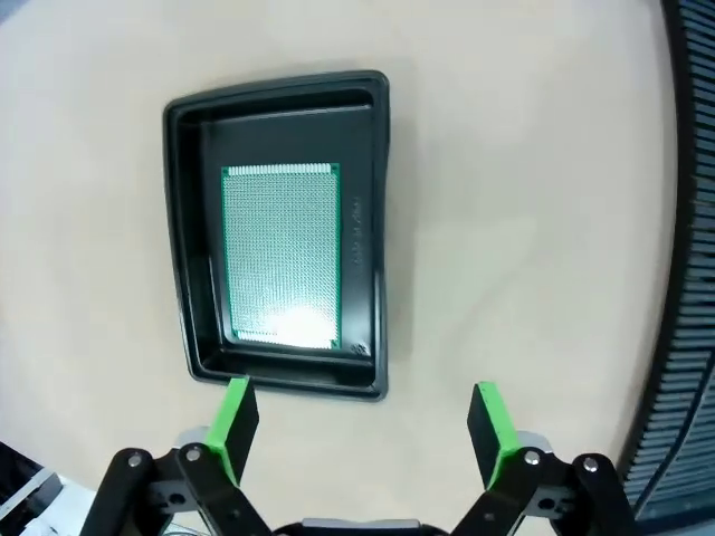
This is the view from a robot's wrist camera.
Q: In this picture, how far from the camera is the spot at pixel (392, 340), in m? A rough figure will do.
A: 0.26 m
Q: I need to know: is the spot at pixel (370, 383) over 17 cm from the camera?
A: Yes
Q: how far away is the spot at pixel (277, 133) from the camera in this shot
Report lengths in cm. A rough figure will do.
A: 23 cm
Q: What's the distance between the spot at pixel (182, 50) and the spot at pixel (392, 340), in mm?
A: 249 mm
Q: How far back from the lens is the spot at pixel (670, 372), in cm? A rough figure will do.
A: 20 cm
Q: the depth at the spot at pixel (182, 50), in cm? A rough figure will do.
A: 23 cm
